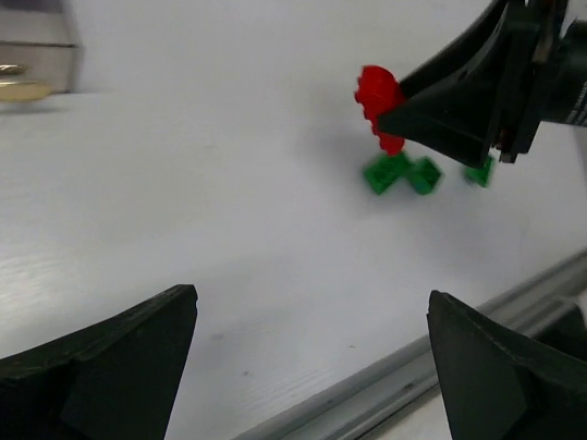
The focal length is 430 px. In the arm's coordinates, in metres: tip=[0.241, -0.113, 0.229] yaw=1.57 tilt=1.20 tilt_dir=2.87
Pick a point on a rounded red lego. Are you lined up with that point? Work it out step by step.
Rounded red lego: pixel (378, 93)
Spot straight below the gripper: (154, 325)
Offset right in the picture ~ 0.096 m
Offset up in the picture ~ 0.153 m
Picture right, in the arm's axes = (cos(yaw), sin(yaw)) = (cos(1.57), sin(1.57)) = (0.001, 1.000)
Picture up, in the arm's axes = (-sin(yaw), cos(yaw)) = (-1.000, 0.001)
Move = offset right * picture right + offset up * picture up = 0.096 * (0.001, 1.000) + 0.153 * (-1.000, 0.001) = (-0.153, 0.096) m
New position = tip + move = (0.241, -0.113) + (-0.153, 0.096) = (0.088, -0.017) m
Distance to move = sqrt((-0.153)**2 + 0.096**2) = 0.181 m
Lined up (within 0.02 m)? 0.181 >= 0.02, so no
